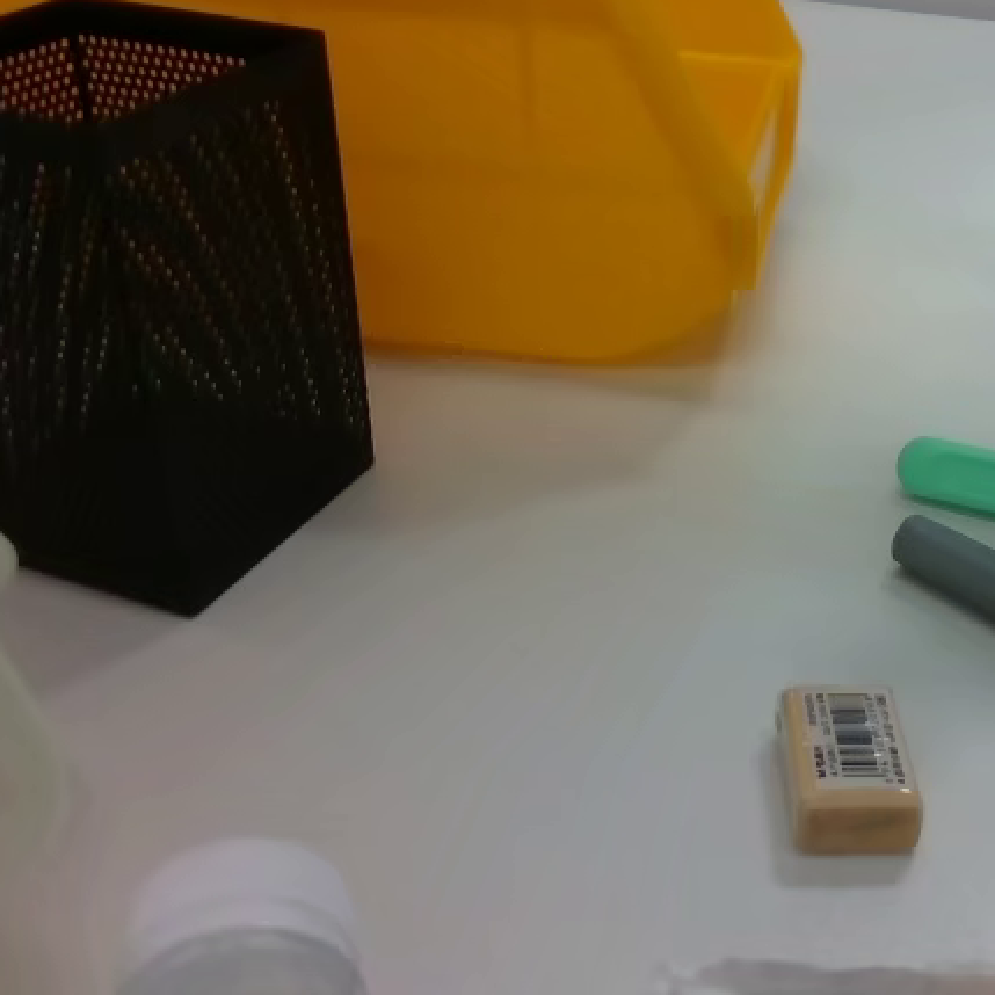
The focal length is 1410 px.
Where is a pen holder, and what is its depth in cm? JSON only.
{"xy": [170, 404], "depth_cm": 28.9}
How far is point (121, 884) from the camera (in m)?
0.247
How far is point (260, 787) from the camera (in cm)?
26.8
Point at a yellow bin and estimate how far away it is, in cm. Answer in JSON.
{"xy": [567, 56], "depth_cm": 35.5}
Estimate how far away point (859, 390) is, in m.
0.410
